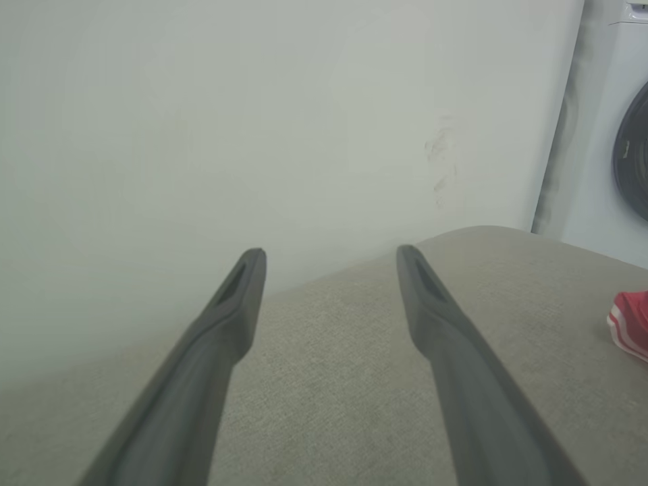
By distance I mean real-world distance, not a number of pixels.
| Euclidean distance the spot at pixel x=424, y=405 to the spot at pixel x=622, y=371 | 7 in |
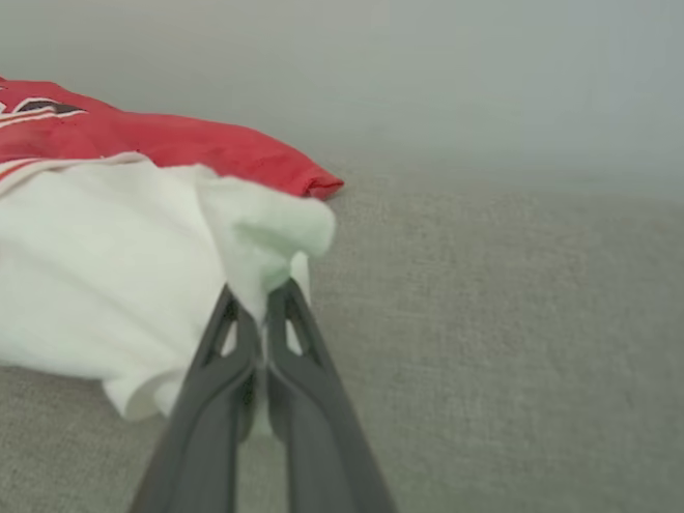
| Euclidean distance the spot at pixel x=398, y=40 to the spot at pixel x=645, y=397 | 12 in |
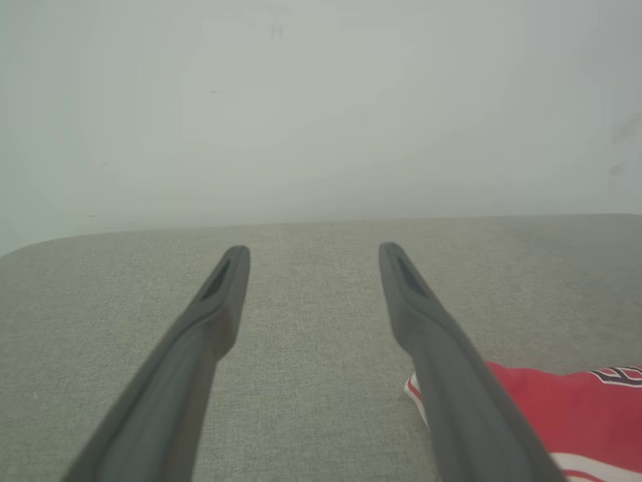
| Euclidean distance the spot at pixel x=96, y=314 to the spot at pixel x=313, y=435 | 10 in |
